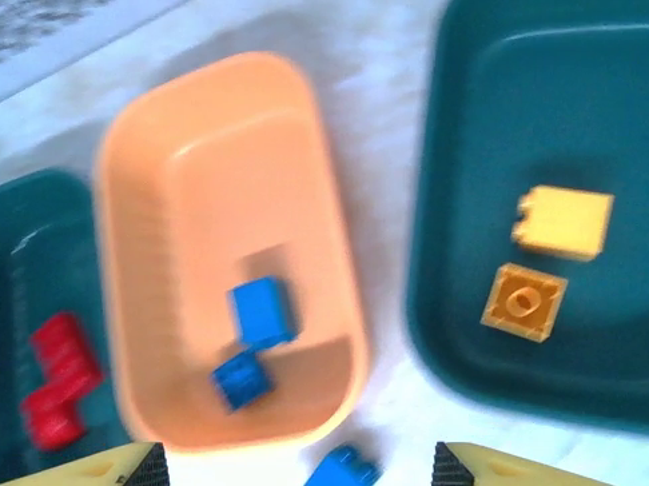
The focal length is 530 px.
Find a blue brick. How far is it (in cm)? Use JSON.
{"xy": [242, 381], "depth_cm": 35.3}
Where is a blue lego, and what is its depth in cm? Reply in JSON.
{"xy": [341, 481], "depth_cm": 31.1}
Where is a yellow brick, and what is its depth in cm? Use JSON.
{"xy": [566, 220], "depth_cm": 28.2}
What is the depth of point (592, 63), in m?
0.316
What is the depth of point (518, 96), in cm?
32.9
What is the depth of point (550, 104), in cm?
32.2
